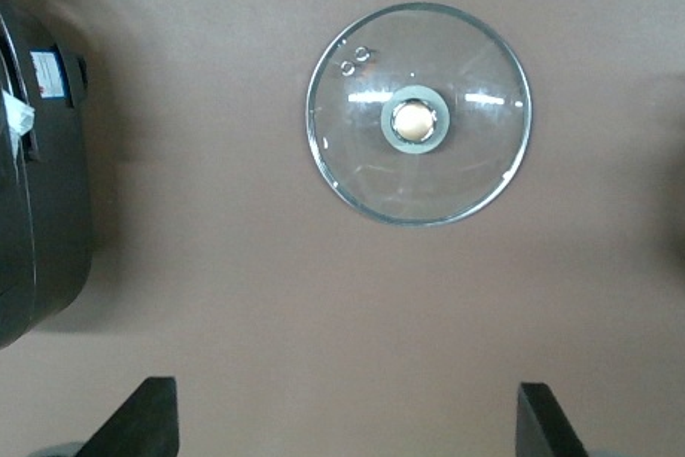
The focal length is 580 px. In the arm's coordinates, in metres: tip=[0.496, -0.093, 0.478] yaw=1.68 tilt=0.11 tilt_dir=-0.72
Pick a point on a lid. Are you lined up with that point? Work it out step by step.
Lid: pixel (417, 96)
Where the gripper would land: (409, 182)
Offset right in the image ≈ 0.011 m
Offset up in the image ≈ 0.093 m
Image right, in the arm's axes = (cos(yaw), sin(yaw)) = (cos(1.68), sin(1.68)) = (-0.109, 0.994)
Image up, in the arm's axes = (-sin(yaw), cos(yaw)) = (-0.994, -0.109)
Move = offset right × image right + offset up × image up = 0.011 × (-0.109, 0.994) + 0.093 × (-0.994, -0.109) = (-0.094, 0.001) m
Goal = tip + move = (0.496, -0.093) + (-0.094, 0.001) = (0.402, -0.092) m
Length of the move = √((-0.094)² + 0.001²) = 0.094 m
Lined up (within 0.02 m)? 0.094 ≥ 0.02, so no
